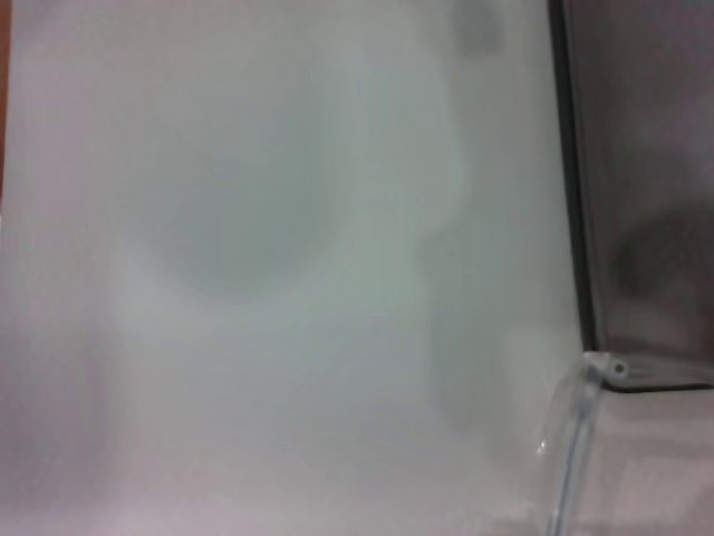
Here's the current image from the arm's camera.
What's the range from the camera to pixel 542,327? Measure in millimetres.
Approx. 223 mm

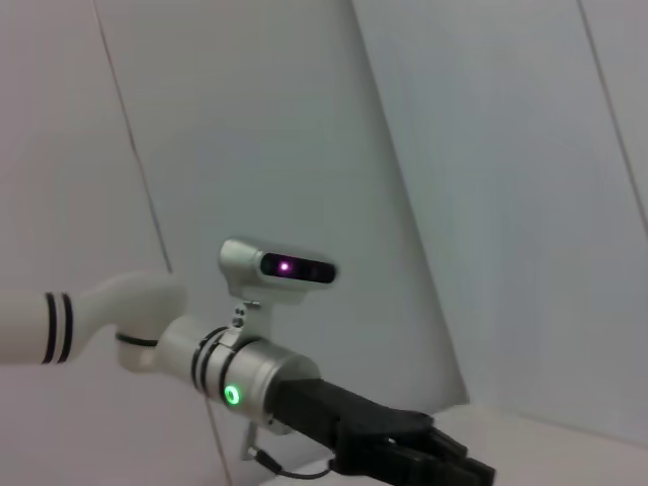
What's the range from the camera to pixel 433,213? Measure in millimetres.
Approx. 862 mm

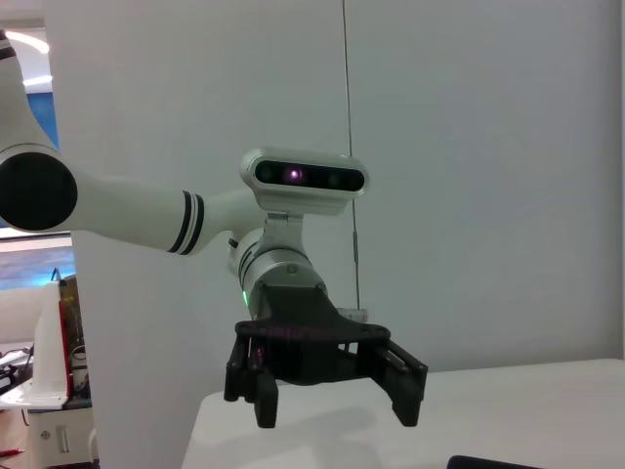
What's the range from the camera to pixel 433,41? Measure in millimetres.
Approx. 772 mm

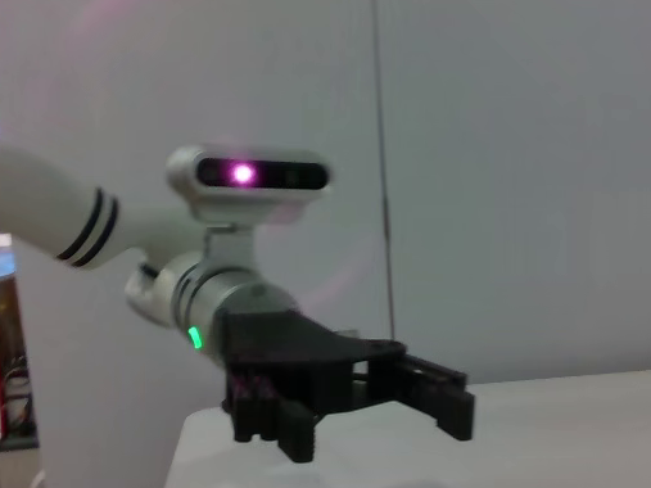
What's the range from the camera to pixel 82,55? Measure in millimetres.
Approx. 756 mm

